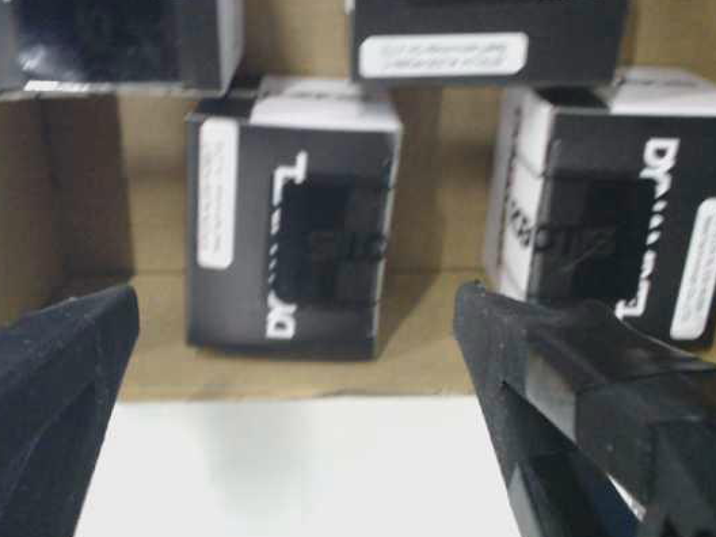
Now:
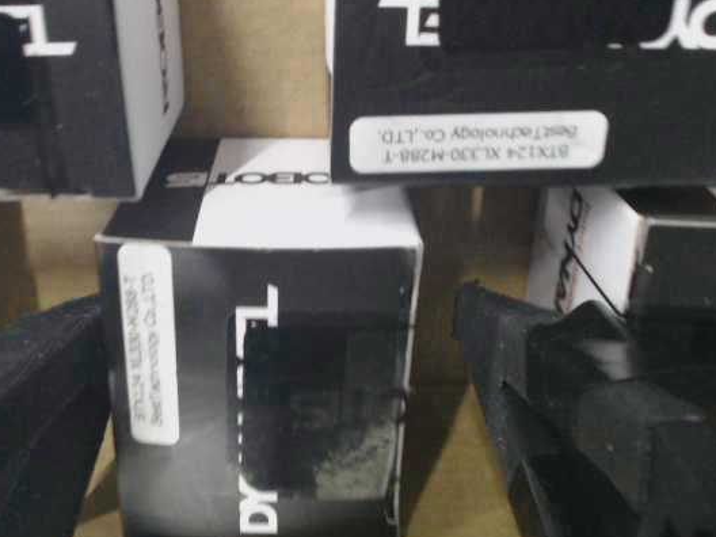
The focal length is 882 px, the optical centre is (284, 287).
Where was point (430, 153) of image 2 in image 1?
[412, 63]
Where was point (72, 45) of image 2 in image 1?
out of view
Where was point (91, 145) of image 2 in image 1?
[197, 54]
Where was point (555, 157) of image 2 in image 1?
[492, 66]
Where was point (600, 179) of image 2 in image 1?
[521, 81]
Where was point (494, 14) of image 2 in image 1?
out of view
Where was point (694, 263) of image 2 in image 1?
[587, 140]
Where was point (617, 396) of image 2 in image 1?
on the gripper
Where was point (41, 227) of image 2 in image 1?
[134, 143]
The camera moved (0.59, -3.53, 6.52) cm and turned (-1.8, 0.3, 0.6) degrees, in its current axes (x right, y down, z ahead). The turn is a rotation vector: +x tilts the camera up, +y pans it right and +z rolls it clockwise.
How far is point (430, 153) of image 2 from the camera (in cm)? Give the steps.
In image 1: (412, 63)
Lens distortion: small
Corrected for the turn = (412, 63) rotated by (1.8, -0.3, -0.6) degrees = (406, 32)
Parallax in y = 32 - 153 = -121 px
Pixels from centre = 32 - 287 = -255 px
Depth = (focal length · move down - pixels from centre · move ahead) / parallax = (882 · (-3.53) - (-255) · 6.52) / (-121) = (-3113.46 - (-1662.6)) / (-121) = -1450.86 / (-121) = 12.0 cm
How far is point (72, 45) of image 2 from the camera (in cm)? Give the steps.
In image 1: out of view, so can't triangulate
Depth ≈ 11.0 cm
